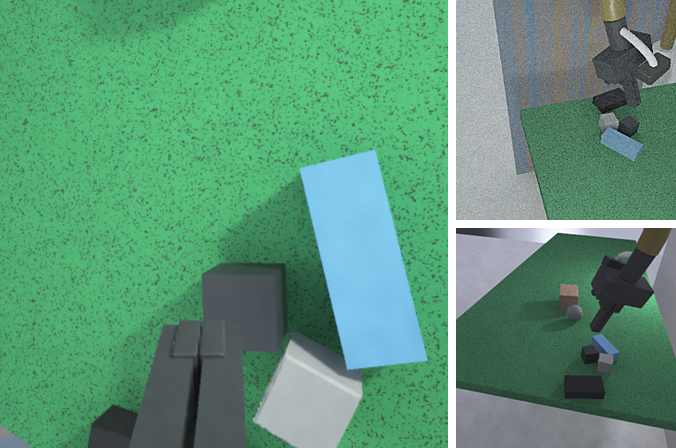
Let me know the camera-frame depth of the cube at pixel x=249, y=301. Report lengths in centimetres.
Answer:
20.2 centimeters.
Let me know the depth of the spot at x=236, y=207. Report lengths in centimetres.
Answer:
23.6 centimeters.
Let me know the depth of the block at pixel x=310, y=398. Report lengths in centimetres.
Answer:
19.6 centimeters.
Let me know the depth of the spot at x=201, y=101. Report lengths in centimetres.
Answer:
23.7 centimeters.
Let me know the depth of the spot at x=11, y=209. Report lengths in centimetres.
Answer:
27.6 centimeters.
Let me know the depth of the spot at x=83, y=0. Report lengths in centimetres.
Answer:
25.2 centimeters.
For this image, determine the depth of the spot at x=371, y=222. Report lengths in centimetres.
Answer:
19.0 centimeters.
